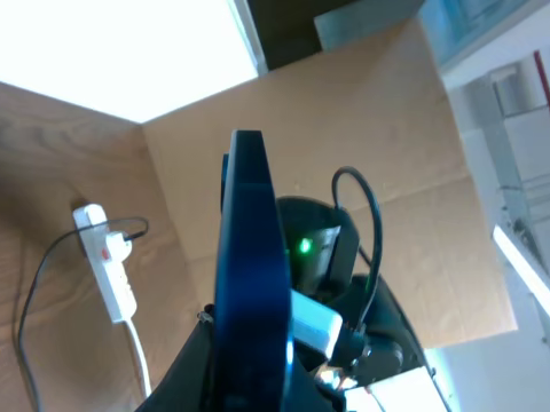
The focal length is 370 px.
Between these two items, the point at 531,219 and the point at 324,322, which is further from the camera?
the point at 531,219

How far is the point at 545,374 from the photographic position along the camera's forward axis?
3.426 metres

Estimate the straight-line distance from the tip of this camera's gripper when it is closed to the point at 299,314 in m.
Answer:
0.095

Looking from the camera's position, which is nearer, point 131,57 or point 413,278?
point 131,57

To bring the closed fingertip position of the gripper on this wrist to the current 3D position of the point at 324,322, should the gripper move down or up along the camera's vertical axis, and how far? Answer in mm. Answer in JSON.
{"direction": "down", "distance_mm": 23}

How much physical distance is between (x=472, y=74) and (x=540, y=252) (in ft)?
5.122

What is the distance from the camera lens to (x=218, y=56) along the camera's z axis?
742 mm

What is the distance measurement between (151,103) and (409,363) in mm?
804

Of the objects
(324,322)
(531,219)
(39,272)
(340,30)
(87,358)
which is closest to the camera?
(324,322)

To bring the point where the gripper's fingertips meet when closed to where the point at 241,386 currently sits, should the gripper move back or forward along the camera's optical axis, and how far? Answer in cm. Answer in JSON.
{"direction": "back", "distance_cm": 3.7}

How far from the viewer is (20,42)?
0.448 meters

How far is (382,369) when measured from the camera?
30.3 centimetres

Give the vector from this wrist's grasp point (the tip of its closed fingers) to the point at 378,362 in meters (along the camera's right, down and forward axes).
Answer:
(0.090, 0.089, 0.203)

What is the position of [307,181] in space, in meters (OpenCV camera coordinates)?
(0.082, -0.064, 0.986)

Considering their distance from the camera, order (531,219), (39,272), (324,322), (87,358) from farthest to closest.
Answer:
(531,219) → (87,358) → (39,272) → (324,322)

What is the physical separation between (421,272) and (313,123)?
474mm

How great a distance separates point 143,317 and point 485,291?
831 mm

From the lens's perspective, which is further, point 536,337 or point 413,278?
point 536,337

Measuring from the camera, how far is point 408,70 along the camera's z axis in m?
0.934

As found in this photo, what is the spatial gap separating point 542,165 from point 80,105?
11.679 ft

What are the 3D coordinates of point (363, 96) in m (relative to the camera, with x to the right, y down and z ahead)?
(0.218, -0.272, 0.947)

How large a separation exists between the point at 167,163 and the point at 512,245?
3149mm

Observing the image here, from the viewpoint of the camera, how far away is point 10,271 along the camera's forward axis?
439 millimetres

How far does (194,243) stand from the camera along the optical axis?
3.406 ft

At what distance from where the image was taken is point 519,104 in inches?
128.42

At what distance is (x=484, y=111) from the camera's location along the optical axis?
134.17 inches

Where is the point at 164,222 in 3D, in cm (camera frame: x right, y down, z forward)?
(-29.9, 4.5, 98.1)
